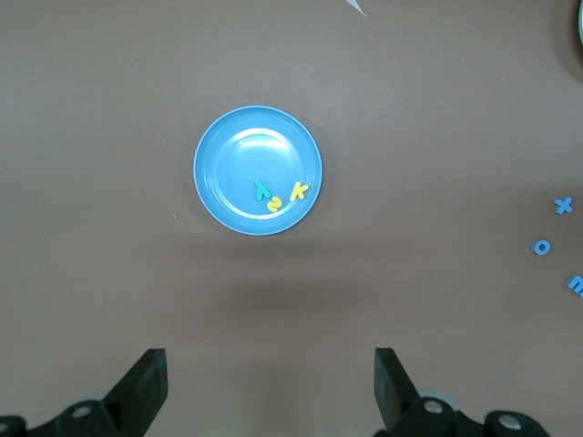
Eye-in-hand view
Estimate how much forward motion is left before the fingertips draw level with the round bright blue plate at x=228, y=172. 40.8 centimetres
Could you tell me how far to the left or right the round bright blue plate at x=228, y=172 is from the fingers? left by 9.5 centimetres
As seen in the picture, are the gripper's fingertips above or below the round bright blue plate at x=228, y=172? below
